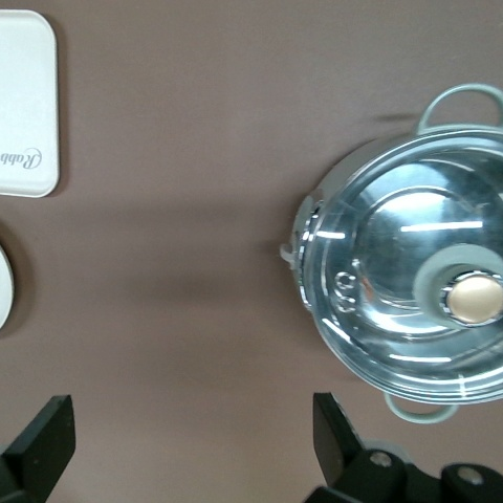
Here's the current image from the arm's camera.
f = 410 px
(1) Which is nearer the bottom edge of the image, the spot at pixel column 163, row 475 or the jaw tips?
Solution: The spot at pixel column 163, row 475
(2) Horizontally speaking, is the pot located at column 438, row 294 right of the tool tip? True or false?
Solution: True
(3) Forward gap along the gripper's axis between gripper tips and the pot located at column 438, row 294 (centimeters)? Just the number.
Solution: 14.1
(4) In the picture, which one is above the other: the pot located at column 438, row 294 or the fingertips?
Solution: The pot located at column 438, row 294
